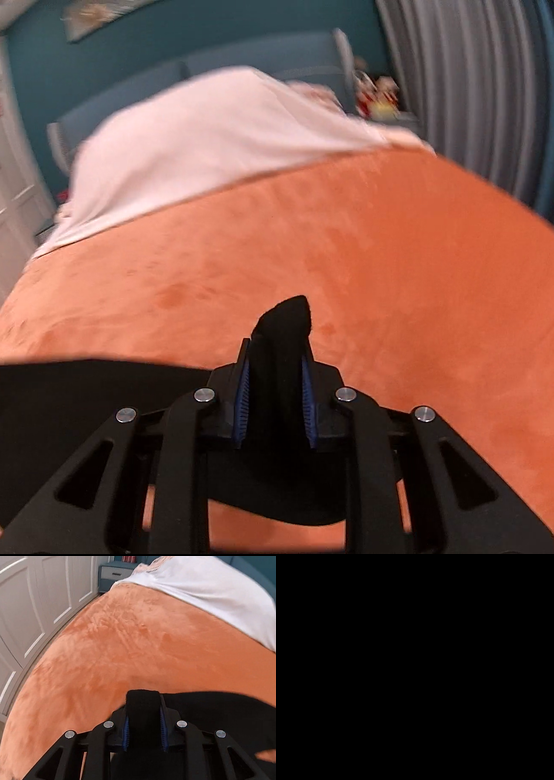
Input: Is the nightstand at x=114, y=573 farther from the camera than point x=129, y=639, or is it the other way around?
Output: the nightstand at x=114, y=573
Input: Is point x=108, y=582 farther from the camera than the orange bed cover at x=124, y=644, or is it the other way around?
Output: point x=108, y=582
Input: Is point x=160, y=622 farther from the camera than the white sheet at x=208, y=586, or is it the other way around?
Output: the white sheet at x=208, y=586
